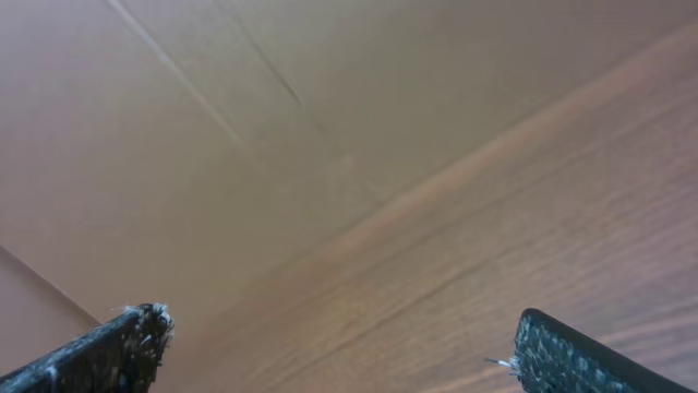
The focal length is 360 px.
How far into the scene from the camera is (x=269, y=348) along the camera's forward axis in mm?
522

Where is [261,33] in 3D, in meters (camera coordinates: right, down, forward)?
(-0.129, -0.247, 0.540)

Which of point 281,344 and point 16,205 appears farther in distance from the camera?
point 16,205

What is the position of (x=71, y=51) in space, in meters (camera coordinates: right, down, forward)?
(-0.461, -0.240, 0.589)

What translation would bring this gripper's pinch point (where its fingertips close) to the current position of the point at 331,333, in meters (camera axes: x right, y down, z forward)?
(-0.018, 0.142, 0.355)

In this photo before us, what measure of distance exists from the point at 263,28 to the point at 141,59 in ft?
0.719

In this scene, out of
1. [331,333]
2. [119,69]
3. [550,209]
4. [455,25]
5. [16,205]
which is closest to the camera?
[550,209]

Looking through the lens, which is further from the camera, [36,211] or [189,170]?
[36,211]

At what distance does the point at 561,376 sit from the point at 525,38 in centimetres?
53.7

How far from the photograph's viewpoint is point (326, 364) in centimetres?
41.0

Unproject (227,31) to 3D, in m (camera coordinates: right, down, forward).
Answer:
(-0.183, -0.253, 0.544)

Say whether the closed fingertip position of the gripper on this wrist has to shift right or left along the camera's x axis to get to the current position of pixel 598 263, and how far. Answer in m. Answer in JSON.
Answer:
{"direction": "right", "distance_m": 0.202}

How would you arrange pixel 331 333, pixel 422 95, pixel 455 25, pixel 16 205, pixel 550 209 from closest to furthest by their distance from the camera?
pixel 550 209 < pixel 331 333 < pixel 455 25 < pixel 422 95 < pixel 16 205

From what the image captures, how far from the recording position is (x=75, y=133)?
0.659m

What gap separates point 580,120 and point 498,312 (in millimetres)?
286

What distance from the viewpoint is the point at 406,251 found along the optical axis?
1.577 feet

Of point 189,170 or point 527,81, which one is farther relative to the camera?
point 189,170

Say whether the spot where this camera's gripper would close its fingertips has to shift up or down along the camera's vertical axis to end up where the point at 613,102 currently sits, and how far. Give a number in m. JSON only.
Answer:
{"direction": "up", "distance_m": 0.147}

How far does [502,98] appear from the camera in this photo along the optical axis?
53.9cm

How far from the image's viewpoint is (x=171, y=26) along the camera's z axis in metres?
0.551

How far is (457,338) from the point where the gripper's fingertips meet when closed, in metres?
0.261

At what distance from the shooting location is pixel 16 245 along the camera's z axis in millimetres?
816

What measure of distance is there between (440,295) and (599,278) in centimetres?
14.6

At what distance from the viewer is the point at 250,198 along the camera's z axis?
0.676 m

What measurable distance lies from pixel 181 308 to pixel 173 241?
196 millimetres

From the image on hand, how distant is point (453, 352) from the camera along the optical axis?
0.308 m

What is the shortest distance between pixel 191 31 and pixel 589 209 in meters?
0.585
